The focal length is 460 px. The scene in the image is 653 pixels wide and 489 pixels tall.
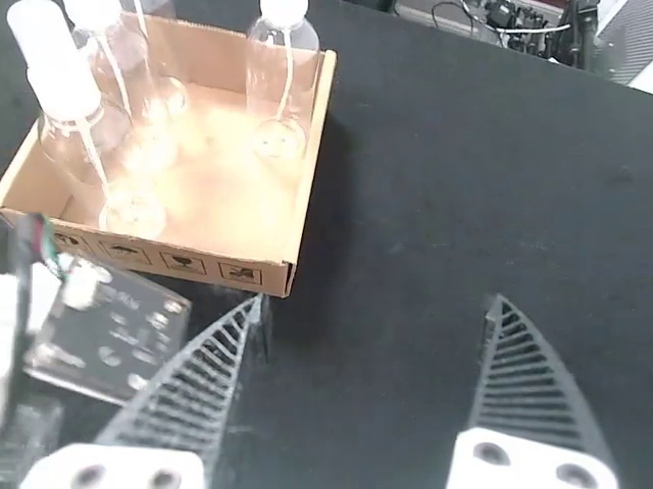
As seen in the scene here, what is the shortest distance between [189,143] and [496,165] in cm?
22.1

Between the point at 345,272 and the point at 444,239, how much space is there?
72 mm

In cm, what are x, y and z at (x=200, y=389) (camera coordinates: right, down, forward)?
(-2.4, 3.0, 9.3)

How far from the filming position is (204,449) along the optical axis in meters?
0.08

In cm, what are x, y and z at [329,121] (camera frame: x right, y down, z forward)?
(0.5, -8.7, 34.3)

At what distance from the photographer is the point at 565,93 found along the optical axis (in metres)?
0.38

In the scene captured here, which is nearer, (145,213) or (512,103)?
(145,213)

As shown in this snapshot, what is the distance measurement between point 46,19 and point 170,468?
16.7 centimetres

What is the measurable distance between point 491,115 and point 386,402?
235mm

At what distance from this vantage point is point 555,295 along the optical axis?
298 millimetres

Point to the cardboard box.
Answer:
(134, 254)

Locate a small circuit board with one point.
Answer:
(103, 326)

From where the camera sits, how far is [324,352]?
268 mm

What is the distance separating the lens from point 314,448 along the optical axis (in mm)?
246

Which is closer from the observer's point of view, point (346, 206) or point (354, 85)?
point (346, 206)

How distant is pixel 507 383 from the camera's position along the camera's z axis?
9.1 cm

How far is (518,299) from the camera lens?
0.967 feet

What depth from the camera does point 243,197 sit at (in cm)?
30.7

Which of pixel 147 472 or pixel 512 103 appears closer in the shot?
pixel 147 472
